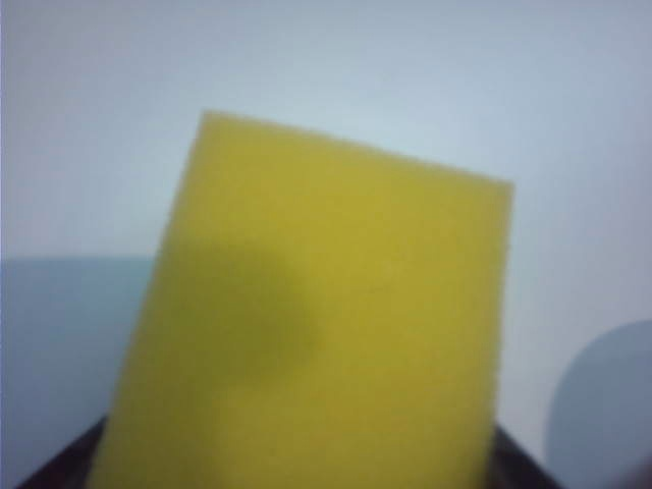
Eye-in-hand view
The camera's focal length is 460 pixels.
Relative to the camera, the spot at [526, 75] sits at a depth of 14cm.
The camera is separated from the spot at [511, 193] by 13cm.
The estimated depth of the spot at [39, 211] from the camera is 11cm.
Comparing the spot at [339, 73] with the spot at [26, 456], the object at greater depth is the spot at [339, 73].
Between the spot at [39, 211] and the spot at [26, 456], the distance is 6cm.
The distance between the camera and the spot at [545, 331] comes out to 12cm.
